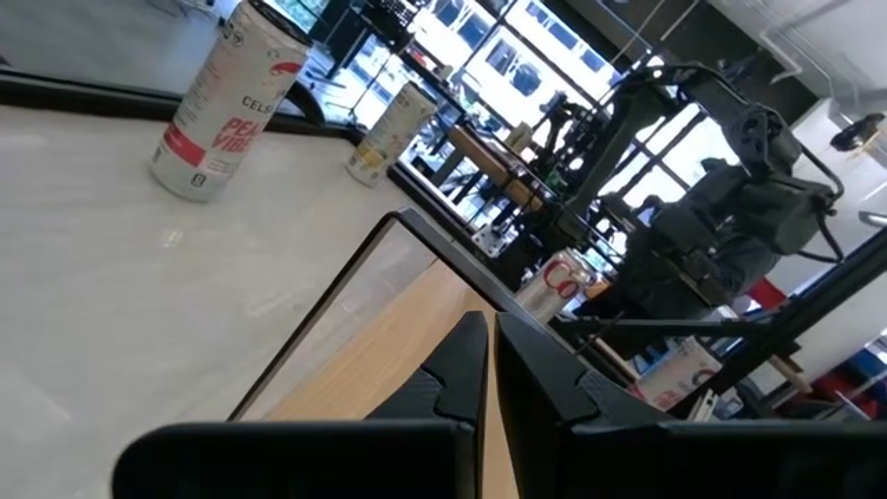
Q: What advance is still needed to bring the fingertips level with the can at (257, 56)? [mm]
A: About 248 mm along the axis.
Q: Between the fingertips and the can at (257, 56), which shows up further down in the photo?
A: The fingertips are further down in the photo.
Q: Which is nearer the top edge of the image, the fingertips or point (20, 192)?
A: Point (20, 192) is closer to the top edge than the fingertips.
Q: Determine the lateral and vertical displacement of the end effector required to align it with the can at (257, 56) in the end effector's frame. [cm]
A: The gripper should go 14.6 cm to the left and 7.9 cm up.
